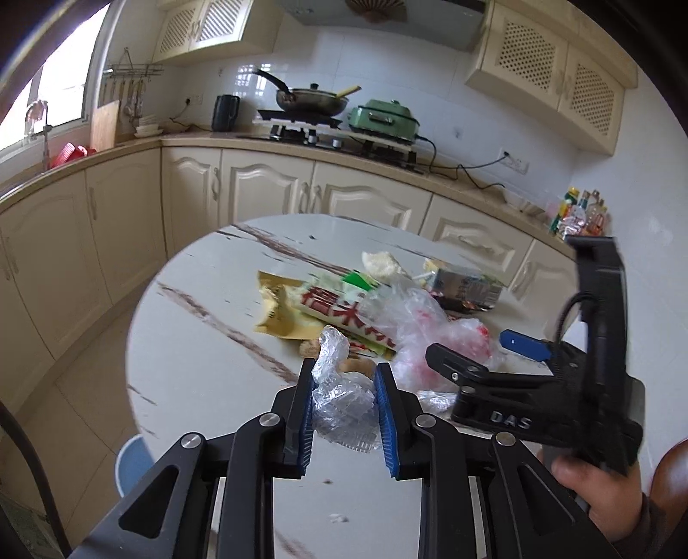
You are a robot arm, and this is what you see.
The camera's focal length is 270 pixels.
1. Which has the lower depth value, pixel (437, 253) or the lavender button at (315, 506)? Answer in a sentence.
I can't see the lavender button here.
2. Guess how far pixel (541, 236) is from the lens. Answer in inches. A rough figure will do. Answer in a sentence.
I'd say 31 in.
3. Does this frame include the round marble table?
Yes.
